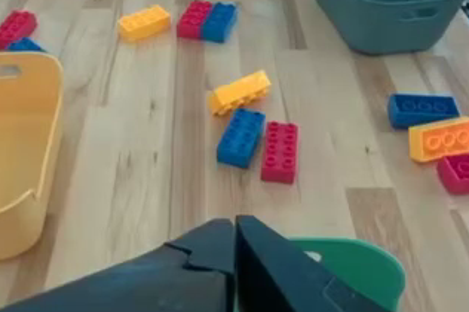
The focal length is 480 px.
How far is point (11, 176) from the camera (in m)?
0.46
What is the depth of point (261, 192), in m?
0.45
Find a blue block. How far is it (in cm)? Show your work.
Position in the image: (414, 110)
Edge pixels: (388, 111), (457, 111)
Span in pixels = 457 − 388 = 69 px
Real span ≈ 7.2 cm
Depth = focal length × real span / span in pixels = 480 × 7.2 / 69 = 50.1 cm
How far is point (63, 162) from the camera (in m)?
0.48
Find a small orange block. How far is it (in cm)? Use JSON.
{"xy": [447, 137], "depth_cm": 46.1}
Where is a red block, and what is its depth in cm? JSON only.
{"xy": [279, 162], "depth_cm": 44.9}
